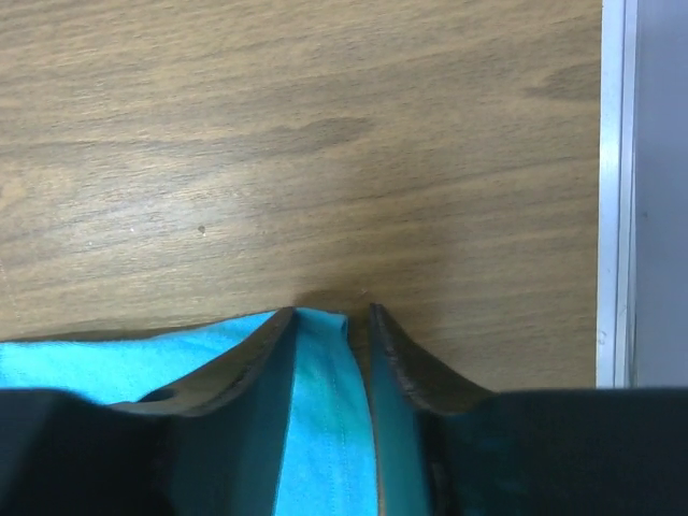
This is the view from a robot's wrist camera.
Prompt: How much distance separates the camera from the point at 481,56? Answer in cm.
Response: roughly 12.7 centimetres

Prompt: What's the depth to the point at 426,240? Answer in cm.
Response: roughly 14.1 centimetres

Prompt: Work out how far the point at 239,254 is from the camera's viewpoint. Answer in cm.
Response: roughly 14.9 centimetres

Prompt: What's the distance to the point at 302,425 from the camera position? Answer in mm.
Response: roughly 159 millimetres

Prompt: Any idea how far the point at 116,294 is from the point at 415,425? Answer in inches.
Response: roughly 5.2 inches

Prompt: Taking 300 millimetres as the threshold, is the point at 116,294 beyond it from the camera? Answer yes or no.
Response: no

